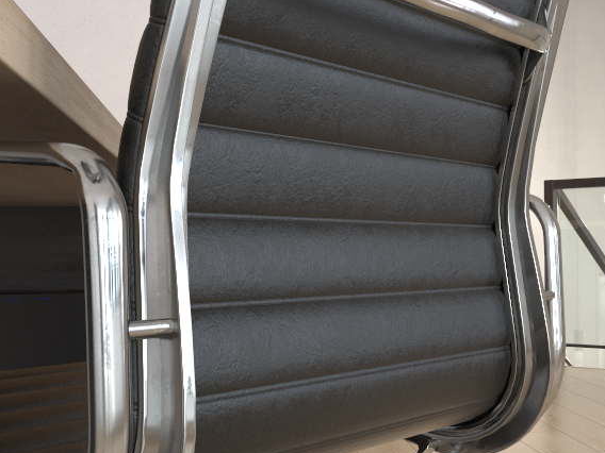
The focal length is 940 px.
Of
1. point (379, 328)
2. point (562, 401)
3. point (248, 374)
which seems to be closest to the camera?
point (248, 374)

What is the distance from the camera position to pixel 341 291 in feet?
2.38

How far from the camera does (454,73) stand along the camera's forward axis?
0.81 m

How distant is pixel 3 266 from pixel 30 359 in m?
0.31

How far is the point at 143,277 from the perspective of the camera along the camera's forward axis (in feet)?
1.84

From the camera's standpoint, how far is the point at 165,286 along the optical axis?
565 mm

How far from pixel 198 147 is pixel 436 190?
284mm

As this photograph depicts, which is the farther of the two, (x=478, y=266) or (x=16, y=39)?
(x=478, y=266)

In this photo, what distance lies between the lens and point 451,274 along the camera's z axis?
2.77ft

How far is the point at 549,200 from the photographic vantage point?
5.03 metres

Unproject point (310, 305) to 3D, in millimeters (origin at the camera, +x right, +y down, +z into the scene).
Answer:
(6, 58, 696)

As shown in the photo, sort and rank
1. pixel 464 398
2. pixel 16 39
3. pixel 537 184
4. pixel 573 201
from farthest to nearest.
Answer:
pixel 537 184
pixel 573 201
pixel 464 398
pixel 16 39

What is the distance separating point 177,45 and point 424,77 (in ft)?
0.91

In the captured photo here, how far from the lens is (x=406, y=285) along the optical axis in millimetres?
792

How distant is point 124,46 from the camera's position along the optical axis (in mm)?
2732

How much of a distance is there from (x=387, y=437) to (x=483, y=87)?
12.8 inches

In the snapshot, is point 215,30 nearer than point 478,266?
Yes

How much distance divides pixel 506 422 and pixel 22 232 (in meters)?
1.42

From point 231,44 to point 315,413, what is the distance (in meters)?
0.27

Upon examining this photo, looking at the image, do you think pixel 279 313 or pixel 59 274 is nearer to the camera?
pixel 279 313

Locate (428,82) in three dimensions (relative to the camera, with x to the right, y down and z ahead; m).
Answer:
(0.11, -0.12, 0.79)

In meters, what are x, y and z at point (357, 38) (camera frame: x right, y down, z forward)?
(0.04, -0.14, 0.71)

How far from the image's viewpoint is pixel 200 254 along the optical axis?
0.62 metres
